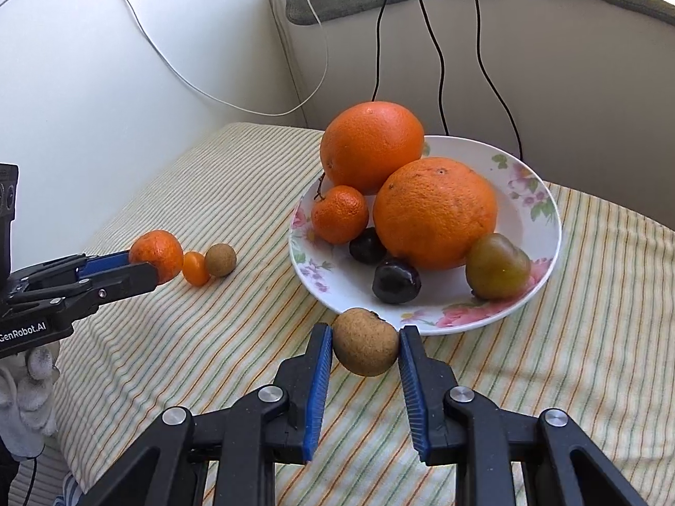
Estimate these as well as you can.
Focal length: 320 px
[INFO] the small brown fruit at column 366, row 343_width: 0.027 m.
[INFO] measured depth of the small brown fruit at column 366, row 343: 0.107 m.
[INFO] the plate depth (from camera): 0.164 m.
